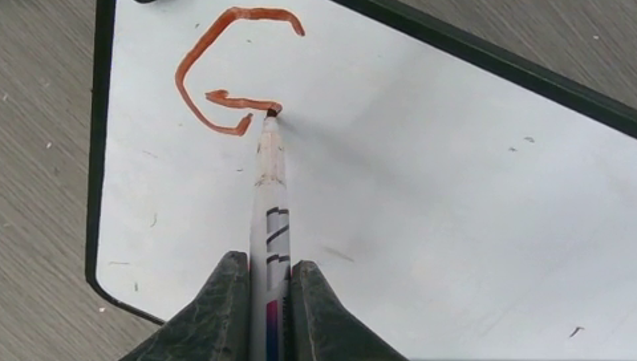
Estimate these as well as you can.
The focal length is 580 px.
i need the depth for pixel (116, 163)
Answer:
The depth is 21.1 centimetres.
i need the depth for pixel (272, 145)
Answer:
The depth is 16.4 centimetres.
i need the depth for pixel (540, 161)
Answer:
The depth is 16.5 centimetres.
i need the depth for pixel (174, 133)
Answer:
The depth is 19.3 centimetres.
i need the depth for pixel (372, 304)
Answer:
The depth is 23.3 centimetres.
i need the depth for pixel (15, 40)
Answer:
The depth is 30.2 centimetres.
